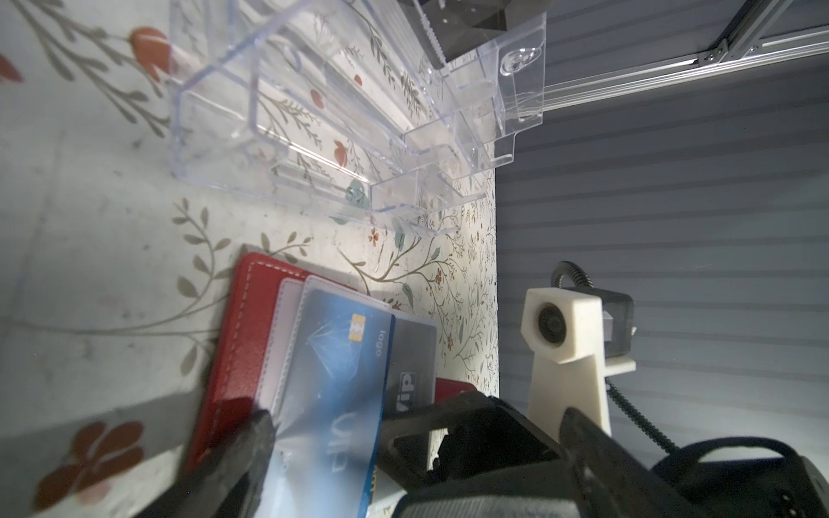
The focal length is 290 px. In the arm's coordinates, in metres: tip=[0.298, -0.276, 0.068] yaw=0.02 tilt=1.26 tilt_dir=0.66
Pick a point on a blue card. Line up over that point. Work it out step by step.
Blue card: at (332, 371)
Where the gripper would land: (323, 408)
Error right in the picture ≈ 0.003 m
Error up in the picture ≈ 0.012 m
Picture right, in the arm's axes = (cos(yaw), sin(yaw)) = (cos(0.02), sin(0.02)) = (1.000, 0.020)
Picture up, in the arm's axes = (-sin(yaw), cos(yaw)) = (-0.020, 1.000)
Move = error right × picture right + error up × picture up = 0.003 × (1.000, 0.020) + 0.012 × (-0.020, 1.000) = (0.003, 0.012) m
Target = tip + move = (0.298, -0.276) + (0.003, 0.012) = (0.301, -0.264) m
Length of the move = √(0.003² + 0.012²) = 0.012 m
Already lined up (within 0.02 m)? 0.012 < 0.02, so yes
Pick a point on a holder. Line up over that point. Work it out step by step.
Holder: at (237, 323)
Where the gripper would land: (323, 408)
Error right in the picture ≈ -0.031 m
Error up in the picture ≈ 0.032 m
Picture right, in the arm's axes = (cos(yaw), sin(yaw)) = (cos(0.02), sin(0.02)) = (1.000, 0.020)
Picture up, in the arm's axes = (-sin(yaw), cos(yaw)) = (-0.020, 1.000)
Move = error right × picture right + error up × picture up = -0.031 × (1.000, 0.020) + 0.032 × (-0.020, 1.000) = (-0.032, 0.031) m
Target = tip + move = (0.298, -0.276) + (-0.032, 0.031) = (0.266, -0.245) m
Length of the move = √((-0.032)² + 0.031²) = 0.045 m
Already lined up (within 0.02 m)? 0.045 ≥ 0.02, so no
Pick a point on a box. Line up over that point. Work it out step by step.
Box: at (210, 130)
Where the gripper would land: (323, 408)
Error right in the picture ≈ -0.040 m
Error up in the picture ≈ 0.086 m
Picture right, in the arm's axes = (cos(yaw), sin(yaw)) = (cos(0.02), sin(0.02)) = (1.000, 0.020)
Picture up, in the arm's axes = (-sin(yaw), cos(yaw)) = (-0.020, 1.000)
Move = error right × picture right + error up × picture up = -0.040 × (1.000, 0.020) + 0.086 × (-0.020, 1.000) = (-0.042, 0.085) m
Target = tip + move = (0.298, -0.276) + (-0.042, 0.085) = (0.256, -0.191) m
Length of the move = √((-0.042)² + 0.085²) = 0.095 m
Already lined up (within 0.02 m)? 0.095 ≥ 0.02, so no
